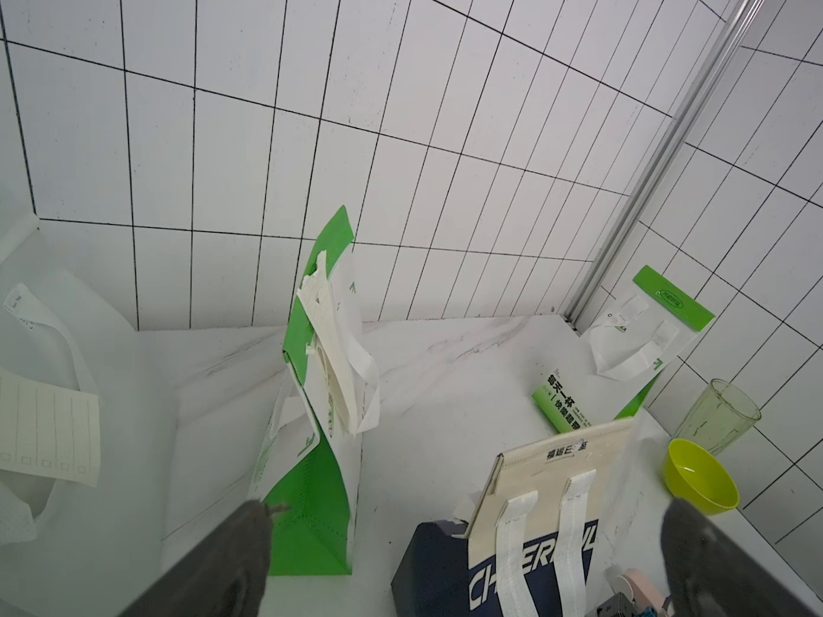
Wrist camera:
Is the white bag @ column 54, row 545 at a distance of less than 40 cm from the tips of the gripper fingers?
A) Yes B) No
A

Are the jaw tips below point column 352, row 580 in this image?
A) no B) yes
A

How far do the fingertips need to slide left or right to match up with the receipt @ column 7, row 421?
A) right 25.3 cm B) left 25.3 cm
B

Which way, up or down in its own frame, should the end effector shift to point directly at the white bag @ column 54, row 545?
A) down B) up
A

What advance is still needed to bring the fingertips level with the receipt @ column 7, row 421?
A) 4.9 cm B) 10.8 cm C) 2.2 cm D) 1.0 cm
B

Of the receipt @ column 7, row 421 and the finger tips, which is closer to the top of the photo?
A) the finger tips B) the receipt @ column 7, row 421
B

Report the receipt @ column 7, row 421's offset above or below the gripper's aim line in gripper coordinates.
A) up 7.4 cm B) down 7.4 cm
B

